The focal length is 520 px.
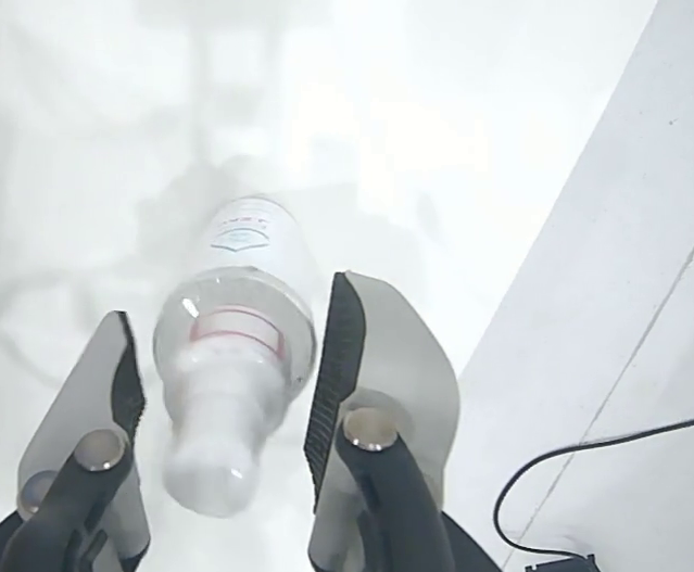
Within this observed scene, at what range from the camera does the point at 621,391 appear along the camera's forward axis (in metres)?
0.860

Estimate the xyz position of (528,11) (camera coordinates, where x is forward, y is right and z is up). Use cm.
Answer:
(18.2, 5.9, 9.0)

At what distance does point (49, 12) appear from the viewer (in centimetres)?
16.7

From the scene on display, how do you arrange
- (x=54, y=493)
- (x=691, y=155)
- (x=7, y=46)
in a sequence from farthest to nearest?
(x=691, y=155), (x=7, y=46), (x=54, y=493)

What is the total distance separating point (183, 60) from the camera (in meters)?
0.177

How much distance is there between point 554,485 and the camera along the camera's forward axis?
36.02 inches

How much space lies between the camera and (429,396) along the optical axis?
0.326 ft

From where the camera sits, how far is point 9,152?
0.184m

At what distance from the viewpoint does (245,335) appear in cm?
9.7

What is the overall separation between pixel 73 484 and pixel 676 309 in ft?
2.950

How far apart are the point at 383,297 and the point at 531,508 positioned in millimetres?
942

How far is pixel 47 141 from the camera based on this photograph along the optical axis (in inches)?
7.24

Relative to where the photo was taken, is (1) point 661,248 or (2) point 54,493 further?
(1) point 661,248

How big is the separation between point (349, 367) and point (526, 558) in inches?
40.48

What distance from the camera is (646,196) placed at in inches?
29.94

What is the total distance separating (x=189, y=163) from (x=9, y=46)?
78mm

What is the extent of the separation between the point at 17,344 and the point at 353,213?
16.0 centimetres

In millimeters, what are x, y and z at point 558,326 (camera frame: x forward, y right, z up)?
(817, 299, -64)

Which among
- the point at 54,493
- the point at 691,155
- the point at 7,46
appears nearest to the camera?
the point at 54,493

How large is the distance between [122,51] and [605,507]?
3.331ft

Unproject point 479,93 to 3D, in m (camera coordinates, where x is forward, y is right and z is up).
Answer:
(0.191, 0.045, 0.065)

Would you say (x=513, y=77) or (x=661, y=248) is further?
(x=661, y=248)

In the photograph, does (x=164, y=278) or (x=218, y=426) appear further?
(x=164, y=278)
